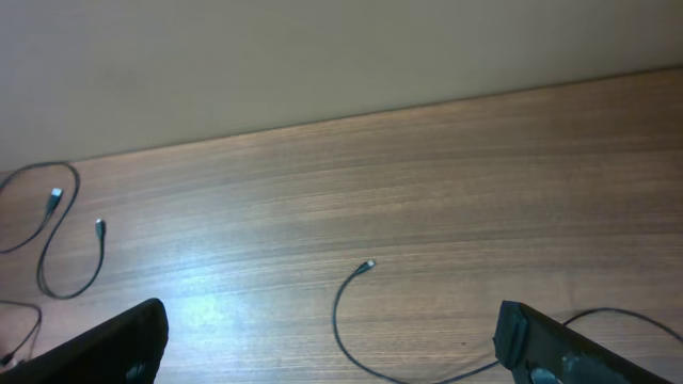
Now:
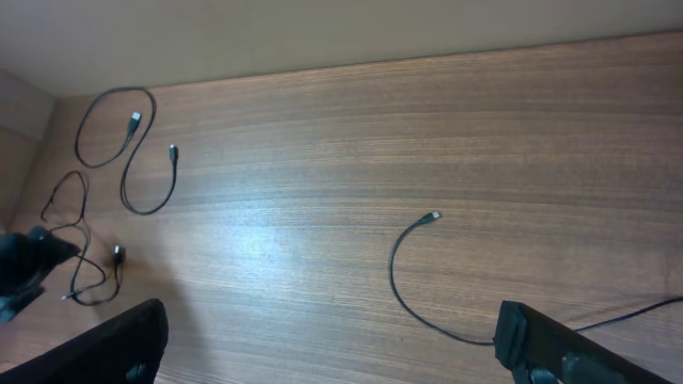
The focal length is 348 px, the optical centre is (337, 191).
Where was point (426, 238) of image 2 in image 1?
[364, 287]
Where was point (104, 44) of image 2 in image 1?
[17, 122]
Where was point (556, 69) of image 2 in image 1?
[458, 122]
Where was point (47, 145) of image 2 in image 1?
out of view
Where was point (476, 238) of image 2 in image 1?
[410, 281]
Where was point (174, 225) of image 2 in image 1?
[102, 306]
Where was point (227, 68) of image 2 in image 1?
[156, 138]
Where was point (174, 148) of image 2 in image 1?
[101, 223]
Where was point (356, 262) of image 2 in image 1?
[300, 321]
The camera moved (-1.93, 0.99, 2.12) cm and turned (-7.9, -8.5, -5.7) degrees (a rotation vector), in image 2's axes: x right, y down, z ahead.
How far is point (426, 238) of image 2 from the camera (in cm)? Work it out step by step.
Match in image 1: (364, 287)
Lens distortion: small
Without the rotation = (364, 287) rotated by (7.9, 8.5, 5.7) degrees = (408, 243)
Disparity in x = 408 − 426 = -18 px
Pixels from centre = 408 − 337 = 71 px
Depth = (focal length × move right − pixels from centre × move ahead) / disparity = (348 × (-1.93) − 71 × 2.12) / (-18) = (-671.64 − 150.52) / (-18) = -822.16 / (-18) = 45.7 cm
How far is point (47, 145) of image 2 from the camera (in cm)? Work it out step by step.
Match in image 1: out of view, so can't triangulate
Depth by eye ≈ 76.2 cm
